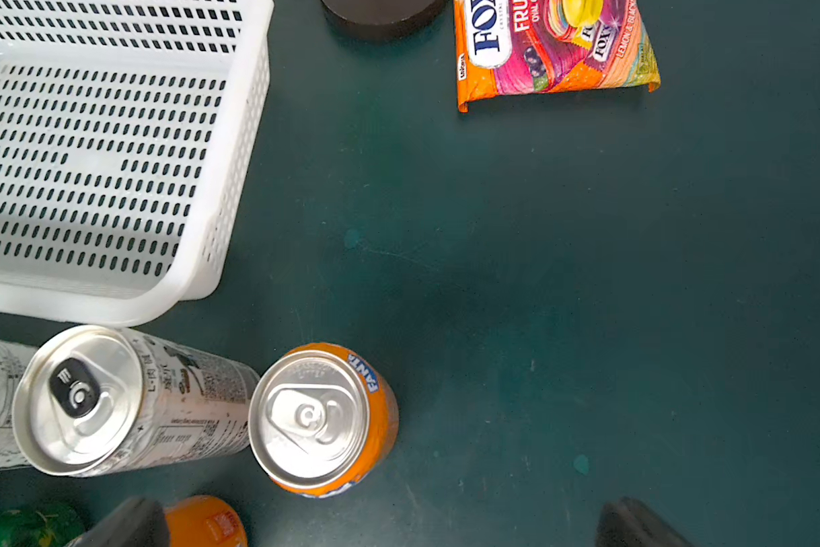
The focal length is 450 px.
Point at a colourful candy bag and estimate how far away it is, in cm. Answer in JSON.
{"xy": [549, 33], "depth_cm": 35.4}
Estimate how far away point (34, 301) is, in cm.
24.4
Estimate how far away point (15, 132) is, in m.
0.413
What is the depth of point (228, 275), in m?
0.354
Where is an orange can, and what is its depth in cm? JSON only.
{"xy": [325, 411], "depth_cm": 20.6}
